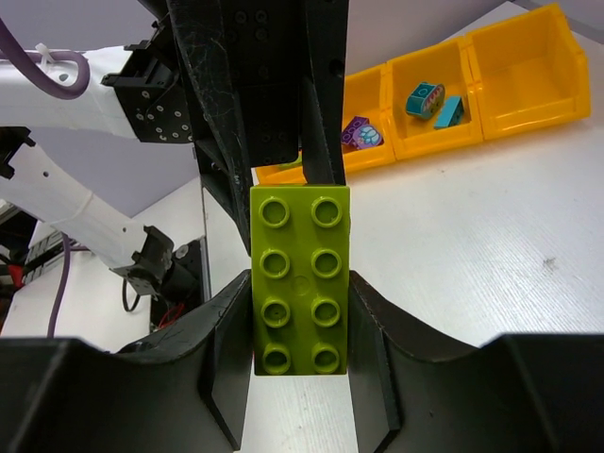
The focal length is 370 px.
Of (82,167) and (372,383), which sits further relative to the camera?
(82,167)

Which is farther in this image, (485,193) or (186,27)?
(485,193)

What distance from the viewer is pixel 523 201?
17.84 inches

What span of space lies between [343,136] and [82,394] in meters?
0.64

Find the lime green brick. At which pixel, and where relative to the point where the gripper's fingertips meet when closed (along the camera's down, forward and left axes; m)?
(300, 279), offset (-0.004, -0.032, -0.001)

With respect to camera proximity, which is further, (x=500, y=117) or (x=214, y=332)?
(x=500, y=117)

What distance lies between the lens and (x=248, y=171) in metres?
0.17

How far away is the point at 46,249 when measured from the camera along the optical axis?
39.17 inches

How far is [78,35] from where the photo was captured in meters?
0.59

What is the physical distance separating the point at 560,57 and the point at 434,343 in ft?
1.92

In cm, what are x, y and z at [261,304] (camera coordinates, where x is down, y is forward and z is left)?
(2.5, 11.9, 1.2)

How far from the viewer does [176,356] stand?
0.06m

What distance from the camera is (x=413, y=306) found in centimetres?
44.7

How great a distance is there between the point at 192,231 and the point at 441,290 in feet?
1.58

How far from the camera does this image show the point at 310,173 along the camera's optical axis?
212mm

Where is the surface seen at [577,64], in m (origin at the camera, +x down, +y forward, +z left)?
(-0.191, 0.437, -0.331)

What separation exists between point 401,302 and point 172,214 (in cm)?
54.1

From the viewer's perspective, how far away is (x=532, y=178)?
463mm
